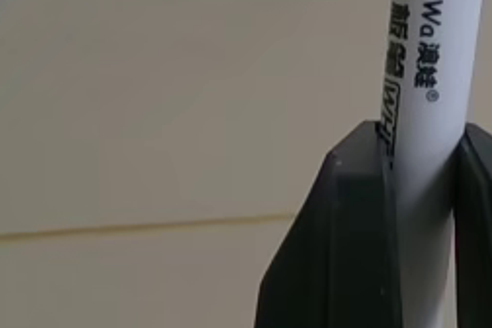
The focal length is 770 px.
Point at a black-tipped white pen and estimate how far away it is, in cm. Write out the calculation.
Location: (430, 110)
Endpoints: (381, 118), (462, 127)
Apparent size = sqrt((462 - 381)^2 + (127 - 118)^2) = 81 px
Actual size: about 1.3 cm
Distance = focal length * actual size / apparent size = 770 * 1.3 / 81 = 12.4 cm
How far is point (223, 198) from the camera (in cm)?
48.0
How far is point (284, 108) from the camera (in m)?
0.580
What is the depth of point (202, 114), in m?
0.579
